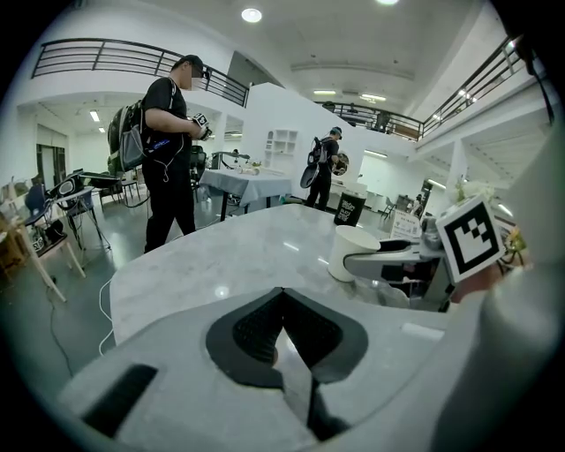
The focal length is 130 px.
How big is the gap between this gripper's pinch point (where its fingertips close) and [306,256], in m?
0.144

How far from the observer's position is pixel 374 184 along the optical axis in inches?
162.00

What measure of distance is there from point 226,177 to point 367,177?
15.839 ft

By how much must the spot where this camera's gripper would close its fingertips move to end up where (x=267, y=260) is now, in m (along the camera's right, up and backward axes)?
(-0.034, -0.011, -0.108)

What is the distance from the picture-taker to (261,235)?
29.2 cm

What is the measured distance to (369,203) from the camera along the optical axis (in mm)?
4384

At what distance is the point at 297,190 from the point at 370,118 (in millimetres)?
3778

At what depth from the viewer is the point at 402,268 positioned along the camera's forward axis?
112mm

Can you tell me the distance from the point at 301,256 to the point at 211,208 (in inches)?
95.99

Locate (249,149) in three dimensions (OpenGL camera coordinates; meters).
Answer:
(-1.044, 2.290, -3.813)

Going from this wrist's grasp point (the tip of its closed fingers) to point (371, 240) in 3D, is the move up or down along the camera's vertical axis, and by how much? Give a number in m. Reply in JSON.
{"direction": "up", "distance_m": 0.025}

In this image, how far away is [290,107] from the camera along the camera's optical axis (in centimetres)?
298.5

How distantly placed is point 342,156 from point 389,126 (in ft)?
8.802

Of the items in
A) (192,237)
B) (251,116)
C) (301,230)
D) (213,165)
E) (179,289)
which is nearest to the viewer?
(179,289)

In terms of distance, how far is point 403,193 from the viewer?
3697mm

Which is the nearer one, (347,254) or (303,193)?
(347,254)

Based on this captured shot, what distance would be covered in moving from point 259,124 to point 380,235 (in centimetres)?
442.0

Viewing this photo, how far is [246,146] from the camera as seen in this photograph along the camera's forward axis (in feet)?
12.573

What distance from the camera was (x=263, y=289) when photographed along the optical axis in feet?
0.539

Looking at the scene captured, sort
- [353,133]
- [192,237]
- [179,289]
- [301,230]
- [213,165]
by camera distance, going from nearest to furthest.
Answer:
[179,289], [192,237], [301,230], [353,133], [213,165]

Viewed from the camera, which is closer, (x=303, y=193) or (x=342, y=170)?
(x=342, y=170)

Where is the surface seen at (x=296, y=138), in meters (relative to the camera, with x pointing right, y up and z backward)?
(0.346, 2.188, -3.108)

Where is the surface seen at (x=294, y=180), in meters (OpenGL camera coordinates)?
(0.312, 1.133, -3.480)

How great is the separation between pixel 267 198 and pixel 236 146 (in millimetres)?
4053

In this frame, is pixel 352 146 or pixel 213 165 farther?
pixel 213 165

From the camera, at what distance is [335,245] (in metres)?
0.195

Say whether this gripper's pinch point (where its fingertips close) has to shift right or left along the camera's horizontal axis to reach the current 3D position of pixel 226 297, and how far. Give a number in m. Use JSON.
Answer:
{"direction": "left", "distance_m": 0.075}
